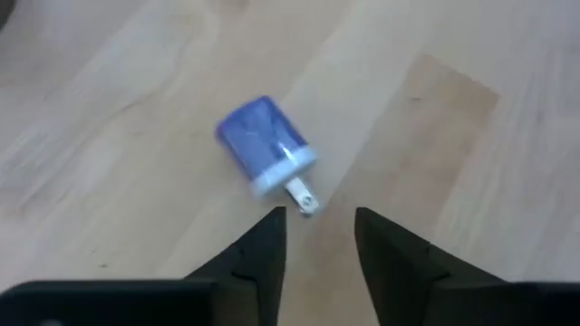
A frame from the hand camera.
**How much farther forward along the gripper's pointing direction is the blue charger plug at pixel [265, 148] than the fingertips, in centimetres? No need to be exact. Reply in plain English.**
The gripper's remaining advance to be level with the blue charger plug at pixel [265, 148] is 1 cm.

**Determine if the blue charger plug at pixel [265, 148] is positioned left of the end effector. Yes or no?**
yes

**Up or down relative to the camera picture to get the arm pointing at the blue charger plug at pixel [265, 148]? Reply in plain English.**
For the jaws to point directly at the blue charger plug at pixel [265, 148], the camera frame direction is up.

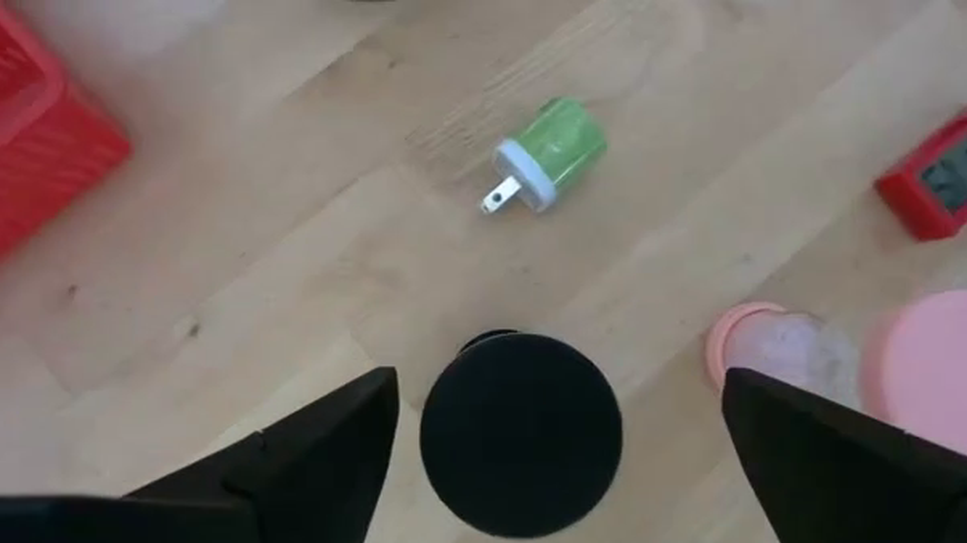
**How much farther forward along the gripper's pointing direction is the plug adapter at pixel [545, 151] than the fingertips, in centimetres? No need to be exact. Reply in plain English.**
The gripper's remaining advance to be level with the plug adapter at pixel [545, 151] is 10 cm.

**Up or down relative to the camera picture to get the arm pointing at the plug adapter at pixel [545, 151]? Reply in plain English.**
For the jaws to point directly at the plug adapter at pixel [545, 151], the camera frame direction is up.

